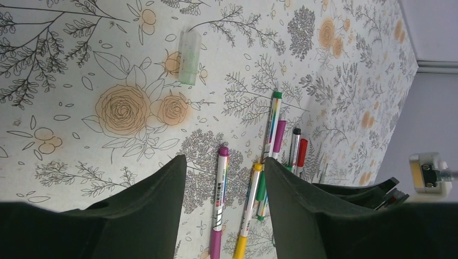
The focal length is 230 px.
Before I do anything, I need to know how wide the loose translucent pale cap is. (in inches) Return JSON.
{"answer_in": 0.6}
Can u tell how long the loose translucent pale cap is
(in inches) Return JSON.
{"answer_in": 1.7}
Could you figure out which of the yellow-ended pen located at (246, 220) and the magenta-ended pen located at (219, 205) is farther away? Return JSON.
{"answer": "yellow-ended pen"}
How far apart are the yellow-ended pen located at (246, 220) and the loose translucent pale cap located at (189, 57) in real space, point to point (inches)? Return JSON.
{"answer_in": 8.4}
